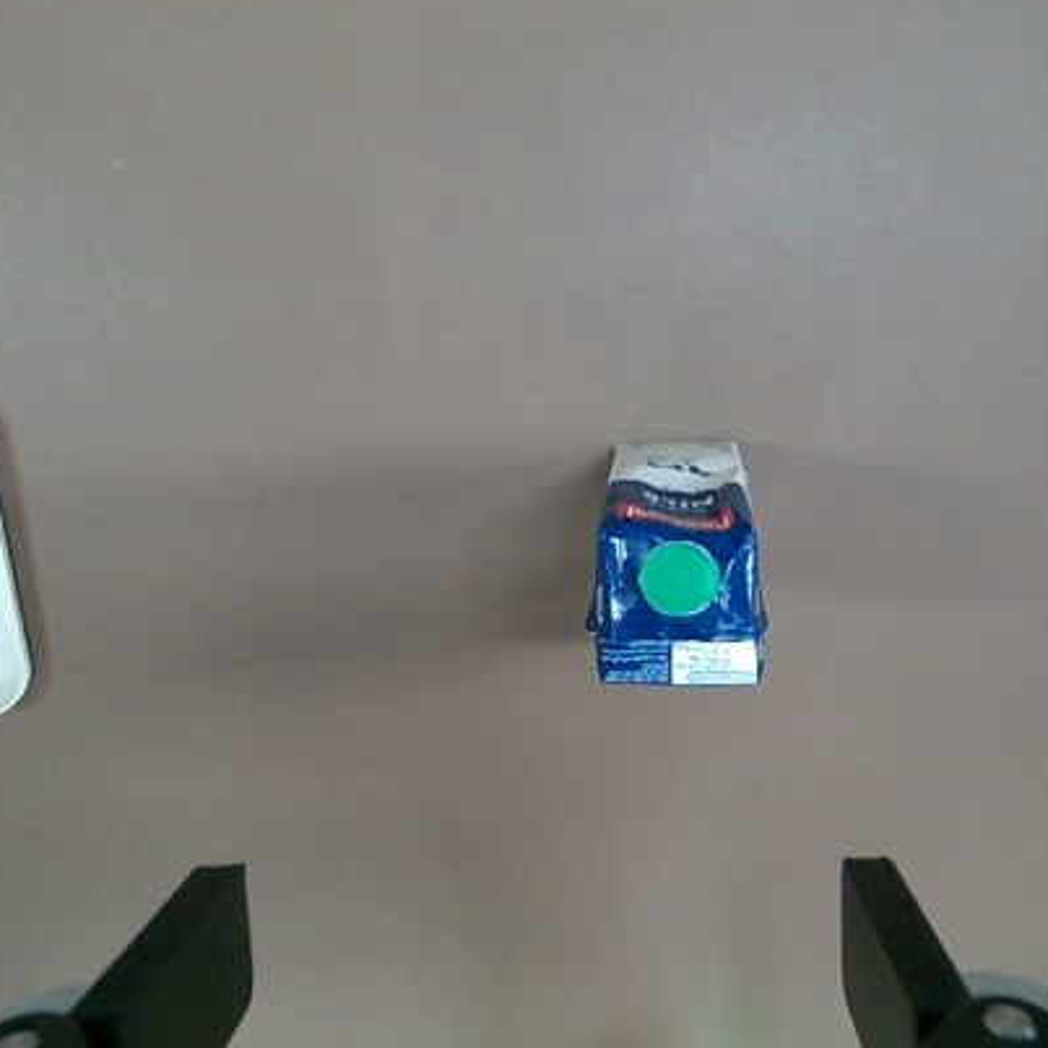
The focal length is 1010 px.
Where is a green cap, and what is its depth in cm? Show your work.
Pixel: (677, 573)
Opposite edges: (638, 578), (719, 578)
Size in pixels = 719 - 638 = 81 px
Actual size ≈ 3.5 cm
Depth = focal length * actual size / size in pixels = 1010 * 3.5 / 81 = 43.6 cm
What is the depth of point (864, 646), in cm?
65.1
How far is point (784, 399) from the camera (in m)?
0.620
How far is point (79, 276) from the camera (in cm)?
61.9
